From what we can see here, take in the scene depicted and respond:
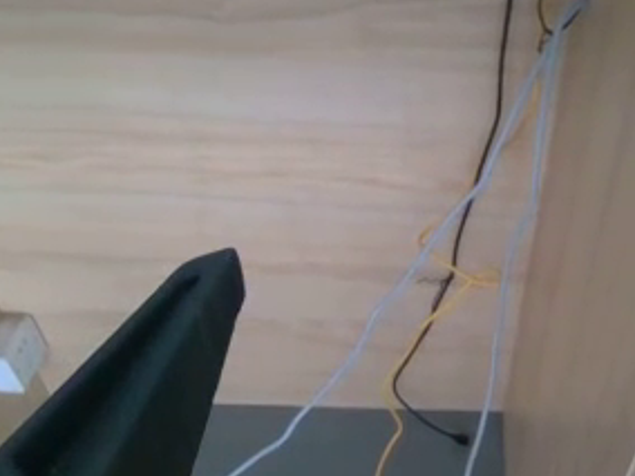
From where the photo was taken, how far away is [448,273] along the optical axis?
1.002 meters

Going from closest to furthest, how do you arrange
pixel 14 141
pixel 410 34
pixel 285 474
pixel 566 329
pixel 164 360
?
1. pixel 164 360
2. pixel 566 329
3. pixel 410 34
4. pixel 14 141
5. pixel 285 474

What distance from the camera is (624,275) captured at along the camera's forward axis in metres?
0.497

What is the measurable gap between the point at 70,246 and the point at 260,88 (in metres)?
0.386

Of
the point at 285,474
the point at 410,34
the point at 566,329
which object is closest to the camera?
the point at 566,329

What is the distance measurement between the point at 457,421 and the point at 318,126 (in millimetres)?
557

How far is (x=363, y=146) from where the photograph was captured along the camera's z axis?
2.946 ft

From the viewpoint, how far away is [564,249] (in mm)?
716

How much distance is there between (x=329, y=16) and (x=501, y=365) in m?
0.588

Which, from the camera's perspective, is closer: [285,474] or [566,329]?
[566,329]

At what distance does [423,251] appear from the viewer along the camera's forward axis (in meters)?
0.982

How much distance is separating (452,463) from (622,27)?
0.775 m

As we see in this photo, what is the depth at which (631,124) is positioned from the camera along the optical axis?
1.650 ft

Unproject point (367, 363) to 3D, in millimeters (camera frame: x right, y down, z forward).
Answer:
(79, 198, 1157)

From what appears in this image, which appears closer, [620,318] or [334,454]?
[620,318]

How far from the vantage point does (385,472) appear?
1130 millimetres

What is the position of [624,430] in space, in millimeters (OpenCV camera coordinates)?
(210, 132, 472)

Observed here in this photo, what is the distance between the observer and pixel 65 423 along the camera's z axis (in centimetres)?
9.4

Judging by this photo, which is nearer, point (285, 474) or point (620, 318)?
point (620, 318)

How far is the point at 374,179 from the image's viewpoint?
0.927 metres

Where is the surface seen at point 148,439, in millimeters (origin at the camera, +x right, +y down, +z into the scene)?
(-21, 26, 98)

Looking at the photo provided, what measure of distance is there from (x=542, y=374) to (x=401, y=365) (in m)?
0.359

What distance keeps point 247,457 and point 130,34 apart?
647 millimetres
